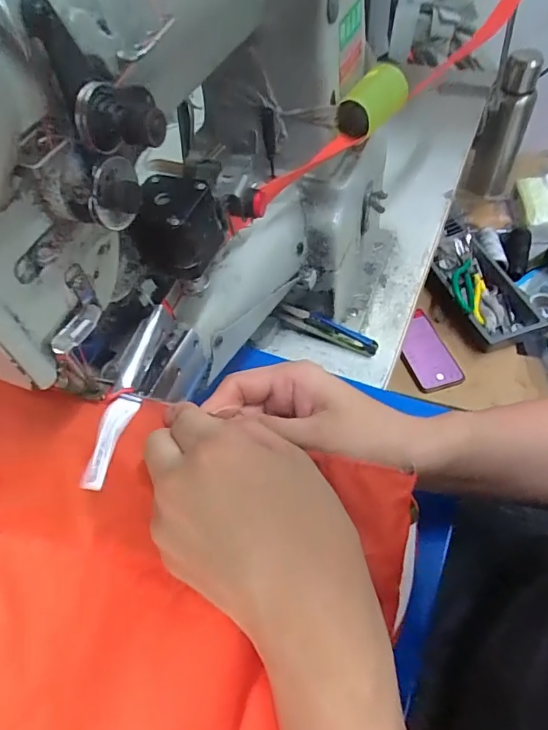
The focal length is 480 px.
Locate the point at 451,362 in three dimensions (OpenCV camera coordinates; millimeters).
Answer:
(295, -4, 792)

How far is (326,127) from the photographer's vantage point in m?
0.395

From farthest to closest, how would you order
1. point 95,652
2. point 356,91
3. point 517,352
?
1. point 517,352
2. point 356,91
3. point 95,652

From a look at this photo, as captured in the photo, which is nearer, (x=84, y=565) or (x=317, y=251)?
(x=84, y=565)

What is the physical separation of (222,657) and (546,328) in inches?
29.31

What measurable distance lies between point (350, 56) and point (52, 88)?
0.312 m

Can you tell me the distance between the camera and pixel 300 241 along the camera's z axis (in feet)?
1.432

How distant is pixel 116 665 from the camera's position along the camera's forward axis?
0.286 m

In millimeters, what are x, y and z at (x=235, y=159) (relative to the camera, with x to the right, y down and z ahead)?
(-24, -128, 299)

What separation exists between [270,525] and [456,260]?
0.811 m

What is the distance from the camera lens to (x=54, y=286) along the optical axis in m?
0.210

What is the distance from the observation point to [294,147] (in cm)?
41.2

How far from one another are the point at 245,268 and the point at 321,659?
0.284 metres

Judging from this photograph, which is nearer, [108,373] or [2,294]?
[2,294]

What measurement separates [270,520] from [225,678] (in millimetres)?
139

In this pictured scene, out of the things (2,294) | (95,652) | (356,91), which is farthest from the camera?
(356,91)

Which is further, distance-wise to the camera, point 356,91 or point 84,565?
point 356,91

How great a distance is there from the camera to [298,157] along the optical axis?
0.419 m

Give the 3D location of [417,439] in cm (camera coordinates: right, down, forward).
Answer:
(8.8, 4.5, 29.2)

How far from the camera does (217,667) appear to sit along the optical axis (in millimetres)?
275

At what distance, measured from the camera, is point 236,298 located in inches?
15.12

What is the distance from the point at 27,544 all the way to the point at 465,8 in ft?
4.465

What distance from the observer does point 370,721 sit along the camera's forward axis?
18.6cm
